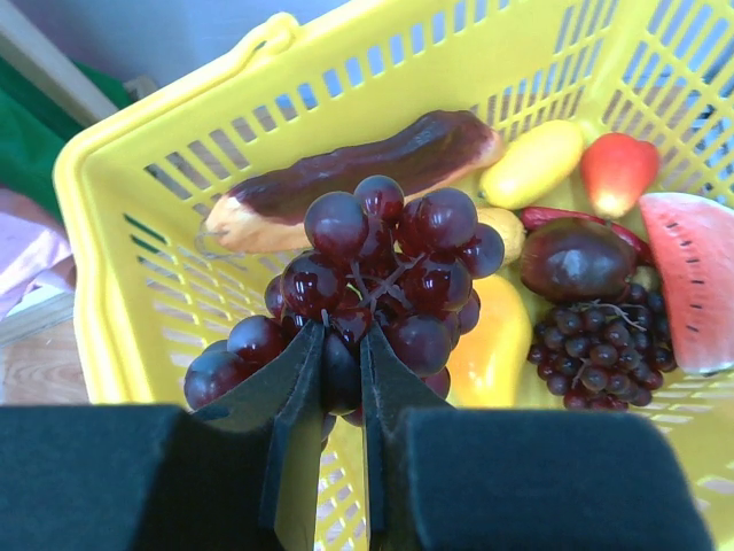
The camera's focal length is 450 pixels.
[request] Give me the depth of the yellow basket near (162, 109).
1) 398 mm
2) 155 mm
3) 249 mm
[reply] 3
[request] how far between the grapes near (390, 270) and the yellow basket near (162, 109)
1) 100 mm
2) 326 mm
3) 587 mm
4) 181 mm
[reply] 4
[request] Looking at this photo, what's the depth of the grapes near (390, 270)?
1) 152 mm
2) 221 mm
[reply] 1
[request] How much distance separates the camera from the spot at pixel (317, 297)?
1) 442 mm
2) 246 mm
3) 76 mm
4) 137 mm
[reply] 4
